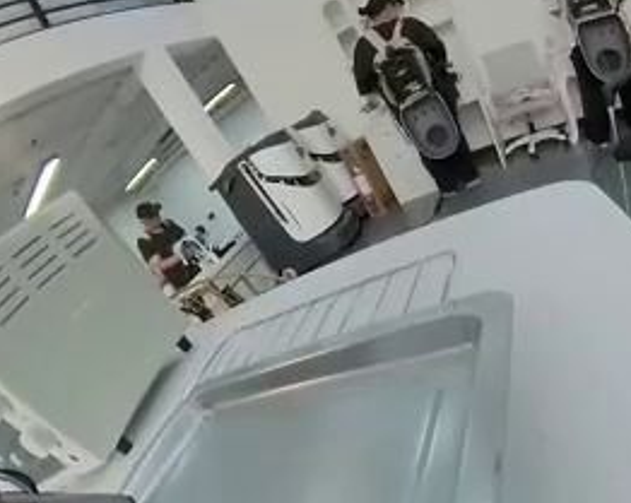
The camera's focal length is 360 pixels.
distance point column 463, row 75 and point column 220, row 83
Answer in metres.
As the crow flies, point column 463, row 75 to point column 220, row 83 is 4.222 m.
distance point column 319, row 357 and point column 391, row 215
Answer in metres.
As the crow flies, point column 319, row 357 to point column 391, row 215 is 3.190 m.
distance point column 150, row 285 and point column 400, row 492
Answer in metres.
As the crow flies, point column 150, row 285 to point column 400, row 492 is 0.546 m.
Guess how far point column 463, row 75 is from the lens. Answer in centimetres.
Point column 463, row 75 appears at a camera distance of 307.5 cm.
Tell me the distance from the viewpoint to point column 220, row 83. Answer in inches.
From the viewpoint of this photo, point column 220, row 83 is 241.1 in away.
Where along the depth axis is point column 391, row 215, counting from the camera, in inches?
In this image, the depth of point column 391, row 215 is roughly 129.7 in.
